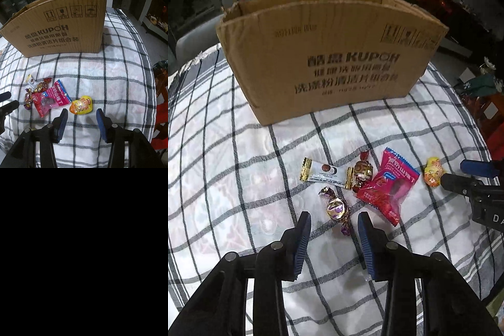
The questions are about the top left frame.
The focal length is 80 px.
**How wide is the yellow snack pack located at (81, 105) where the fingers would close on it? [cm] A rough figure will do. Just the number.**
4

